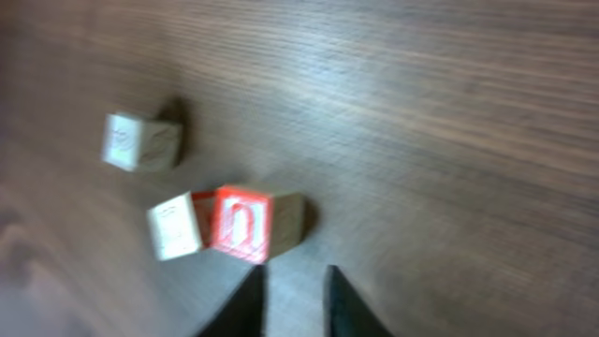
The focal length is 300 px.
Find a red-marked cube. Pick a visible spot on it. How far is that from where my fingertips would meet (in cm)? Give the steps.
Where the fingertips would meet: pixel (295, 279), depth ≈ 9.5 cm
Red-marked cube: pixel (258, 210), depth ≈ 13.0 cm
Ahead = object depth − fingertip depth = 13.0 − 9.5 = 3.5 cm
Right of the fingertips ≈ -1.6 cm
Down from the fingertips ≈ -1.7 cm
Total distance = √(ahead² + right² + down²) = √(3.5² + (-1.6)² + (-1.7)²) = 4.2 cm
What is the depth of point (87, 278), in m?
0.258
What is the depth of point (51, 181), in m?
0.286
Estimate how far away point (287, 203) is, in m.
0.141
